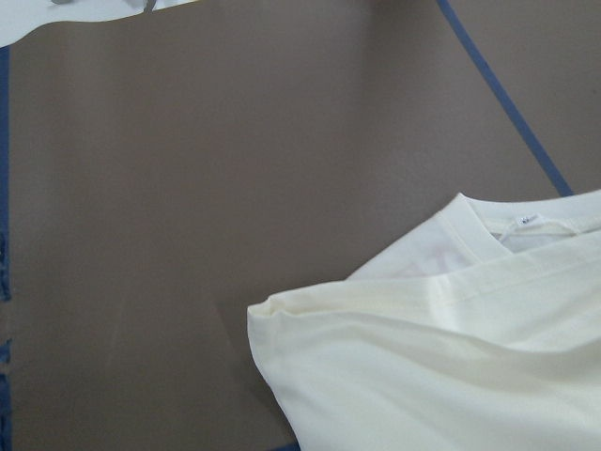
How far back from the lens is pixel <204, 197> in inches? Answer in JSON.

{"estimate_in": 12.7}

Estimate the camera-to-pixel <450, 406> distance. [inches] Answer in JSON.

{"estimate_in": 10.0}

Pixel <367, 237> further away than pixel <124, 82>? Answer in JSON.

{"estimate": false}

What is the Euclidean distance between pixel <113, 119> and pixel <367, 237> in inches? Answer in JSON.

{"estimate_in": 9.0}

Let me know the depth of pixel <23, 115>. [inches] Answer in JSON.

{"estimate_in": 14.3}

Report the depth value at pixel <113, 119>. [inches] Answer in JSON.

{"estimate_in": 14.1}

